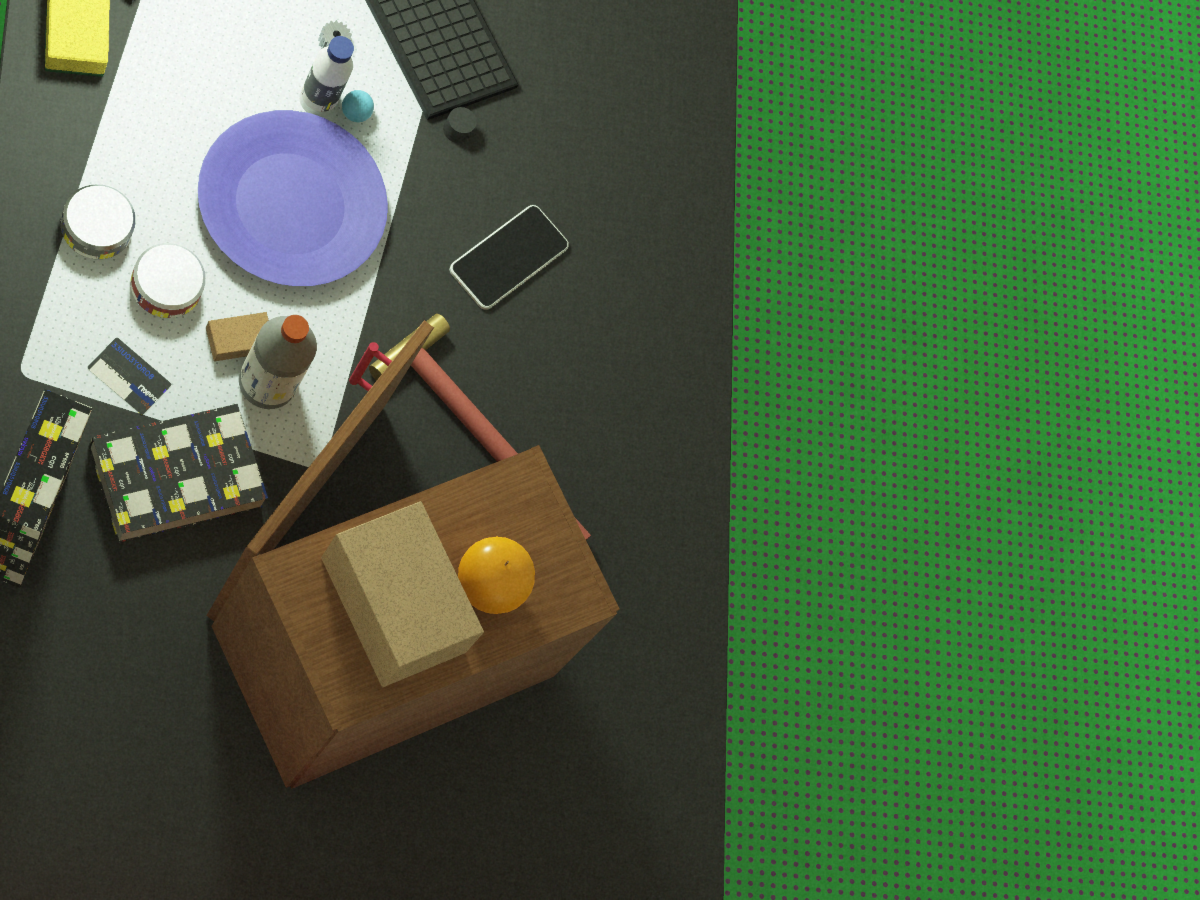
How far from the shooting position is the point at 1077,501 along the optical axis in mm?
4589

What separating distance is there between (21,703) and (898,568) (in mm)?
1570

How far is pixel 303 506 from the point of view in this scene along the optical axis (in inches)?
134.90

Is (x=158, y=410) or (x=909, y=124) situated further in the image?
(x=909, y=124)

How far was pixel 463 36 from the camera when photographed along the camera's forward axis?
376.7 centimetres

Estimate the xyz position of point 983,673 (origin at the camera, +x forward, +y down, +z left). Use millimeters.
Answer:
(4444, 331, -569)

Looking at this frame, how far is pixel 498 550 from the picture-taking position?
3.20 metres

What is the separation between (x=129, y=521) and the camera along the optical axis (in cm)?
340.6

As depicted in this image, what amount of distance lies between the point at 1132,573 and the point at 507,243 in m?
1.35

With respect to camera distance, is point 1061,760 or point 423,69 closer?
point 423,69

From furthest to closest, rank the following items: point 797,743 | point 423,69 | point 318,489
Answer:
point 797,743 → point 423,69 → point 318,489

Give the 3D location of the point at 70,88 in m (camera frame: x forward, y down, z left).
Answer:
(3.605, -0.435, 0.637)

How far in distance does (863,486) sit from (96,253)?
141.5cm

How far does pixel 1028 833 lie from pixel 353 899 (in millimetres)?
1355

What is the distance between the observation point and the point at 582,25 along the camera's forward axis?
12.594 feet

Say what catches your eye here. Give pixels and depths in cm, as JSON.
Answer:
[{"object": "ball", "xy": [358, 106], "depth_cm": 366.5}, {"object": "book", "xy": [177, 472], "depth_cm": 344.2}]

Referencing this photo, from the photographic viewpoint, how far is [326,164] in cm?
366.1

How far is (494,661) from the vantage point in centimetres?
323.4
